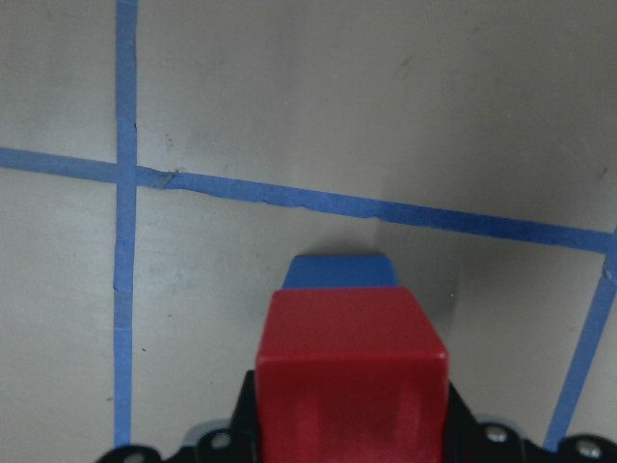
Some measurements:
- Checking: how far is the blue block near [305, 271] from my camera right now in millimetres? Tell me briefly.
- Roughly 203 millimeters.
